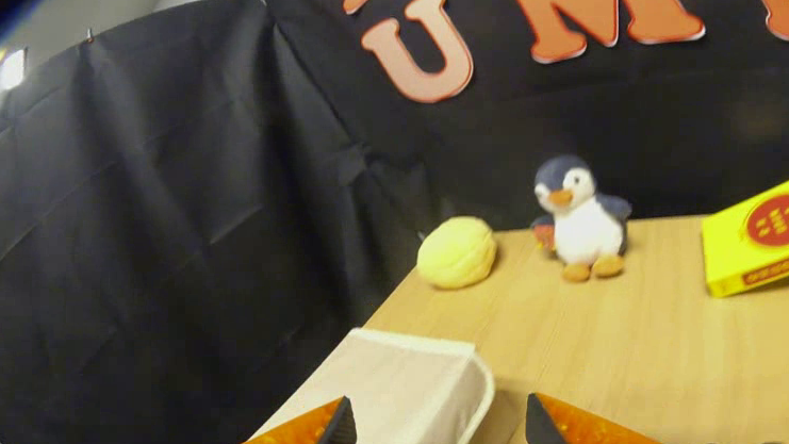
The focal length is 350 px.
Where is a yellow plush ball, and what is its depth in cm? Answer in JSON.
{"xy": [455, 251], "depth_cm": 66.2}
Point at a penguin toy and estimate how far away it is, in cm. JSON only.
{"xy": [584, 219], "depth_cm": 52.6}
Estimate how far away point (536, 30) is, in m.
0.526
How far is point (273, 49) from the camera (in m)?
0.884
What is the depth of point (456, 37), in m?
0.630
